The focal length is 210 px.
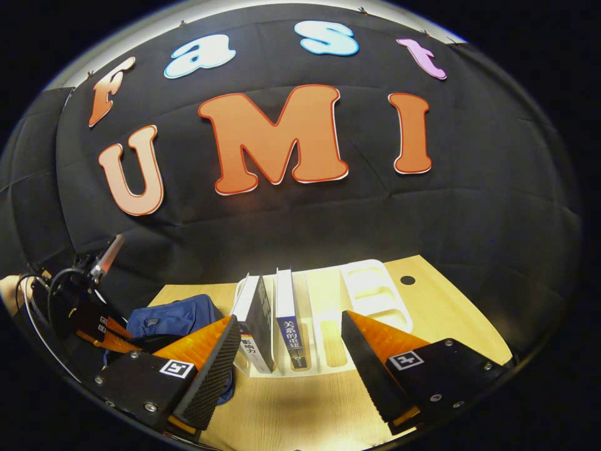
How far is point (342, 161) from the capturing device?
1.731 feet

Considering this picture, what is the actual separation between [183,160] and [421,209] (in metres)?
0.797

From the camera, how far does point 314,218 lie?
0.607m

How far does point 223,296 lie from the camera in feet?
2.062

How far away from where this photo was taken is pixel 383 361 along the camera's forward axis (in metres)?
0.070

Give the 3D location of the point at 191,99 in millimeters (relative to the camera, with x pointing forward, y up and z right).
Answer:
(391, 403, -287)

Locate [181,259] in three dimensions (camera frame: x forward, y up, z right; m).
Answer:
(0.629, -0.137, -0.427)

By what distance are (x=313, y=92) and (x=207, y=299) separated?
2.283 ft

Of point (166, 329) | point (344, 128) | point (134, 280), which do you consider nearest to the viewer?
point (166, 329)

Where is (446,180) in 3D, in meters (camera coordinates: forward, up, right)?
(0.590, 0.193, 0.548)

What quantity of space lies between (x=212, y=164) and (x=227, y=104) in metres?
0.197

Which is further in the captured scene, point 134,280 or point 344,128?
point 134,280

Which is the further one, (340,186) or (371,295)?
(340,186)

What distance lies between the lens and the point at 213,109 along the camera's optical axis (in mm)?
413

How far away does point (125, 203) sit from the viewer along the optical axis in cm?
48.1

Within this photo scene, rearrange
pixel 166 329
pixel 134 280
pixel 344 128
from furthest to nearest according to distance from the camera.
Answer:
pixel 134 280 > pixel 344 128 > pixel 166 329

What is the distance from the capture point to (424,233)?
0.688m

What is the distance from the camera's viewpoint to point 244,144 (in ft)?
1.558

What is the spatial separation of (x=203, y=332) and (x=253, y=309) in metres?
0.226

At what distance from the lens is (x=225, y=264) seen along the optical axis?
2.171 ft

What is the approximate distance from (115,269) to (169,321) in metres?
0.459

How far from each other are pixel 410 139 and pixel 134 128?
33.71 inches

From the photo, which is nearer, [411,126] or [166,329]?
[166,329]
